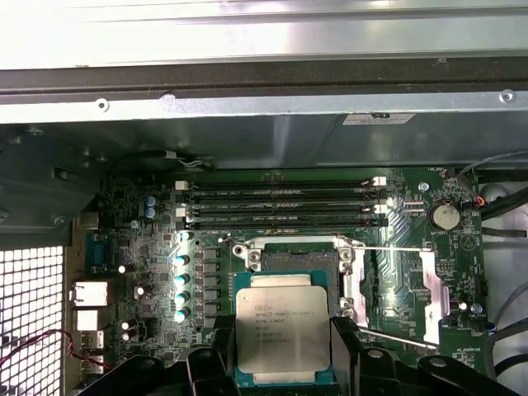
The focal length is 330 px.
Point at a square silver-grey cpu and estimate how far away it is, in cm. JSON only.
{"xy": [283, 326], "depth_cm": 14.7}
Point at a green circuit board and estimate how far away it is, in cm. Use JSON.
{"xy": [380, 208], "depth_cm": 24.0}
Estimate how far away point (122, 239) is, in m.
0.257
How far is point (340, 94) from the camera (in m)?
0.110
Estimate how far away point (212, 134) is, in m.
0.170
